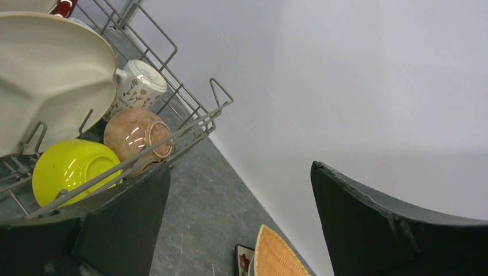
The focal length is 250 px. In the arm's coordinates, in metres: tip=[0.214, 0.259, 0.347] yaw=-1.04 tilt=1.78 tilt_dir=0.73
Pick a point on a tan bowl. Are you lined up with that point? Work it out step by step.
Tan bowl: pixel (136, 129)
Spot straight below the gripper: below the image
Offset right in the image ≈ -0.048 m
Offset up in the image ≈ 0.228 m
Image right, in the arm's axes = (cos(yaw), sin(yaw)) = (cos(-1.04), sin(-1.04)) = (0.506, -0.862)
Image up, in the arm's axes = (-sin(yaw), cos(yaw)) = (0.862, 0.506)
Move = offset right * image right + offset up * image up = -0.048 * (0.506, -0.862) + 0.228 * (0.862, 0.506) = (0.172, 0.157) m
Goal = tip + move = (0.214, 0.259) + (0.172, 0.157) = (0.386, 0.416) m
Distance to move = sqrt(0.172^2 + 0.157^2) = 0.233 m
Lined up (within 0.02 m)? 0.233 >= 0.02, so no
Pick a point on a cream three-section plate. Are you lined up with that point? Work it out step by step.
Cream three-section plate: pixel (58, 61)
Spot straight below the gripper: below the image
Offset right in the image ≈ -0.172 m
Offset up in the image ≈ 0.194 m
Image right, in the arm's axes = (cos(yaw), sin(yaw)) = (cos(-1.04), sin(-1.04)) = (0.506, -0.862)
Image up, in the arm's axes = (-sin(yaw), cos(yaw)) = (0.862, 0.506)
Move = offset right * image right + offset up * image up = -0.172 * (0.506, -0.862) + 0.194 * (0.862, 0.506) = (0.080, 0.246) m
Goal = tip + move = (0.214, 0.259) + (0.080, 0.246) = (0.294, 0.505) m
Distance to move = sqrt(0.080^2 + 0.246^2) = 0.259 m
Lined up (within 0.02 m)? 0.259 >= 0.02, so no
